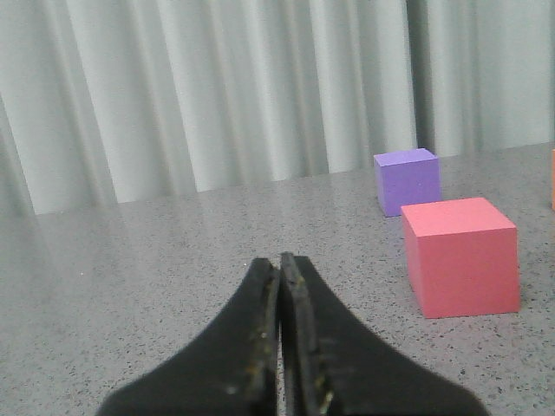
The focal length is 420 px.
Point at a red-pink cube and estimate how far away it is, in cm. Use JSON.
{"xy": [460, 240], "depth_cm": 27.1}
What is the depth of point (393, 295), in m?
0.323
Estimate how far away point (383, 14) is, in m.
0.647
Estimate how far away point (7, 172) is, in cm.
76.2
